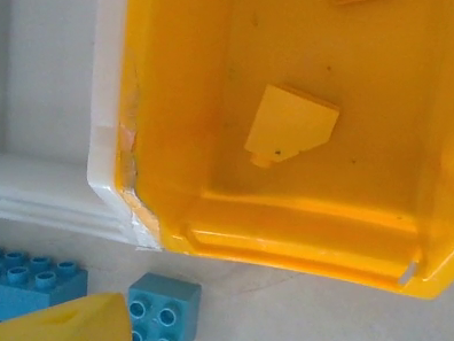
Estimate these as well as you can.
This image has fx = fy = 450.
Question: To set a cup down right next to the yellow bin at (305,226), which side of the image should it go on, left or right?
Answer: right

Question: With pixel columns counted from the left edge, is the centre column minus the yellow bin at (305,226)'s column negative or positive?
Answer: negative

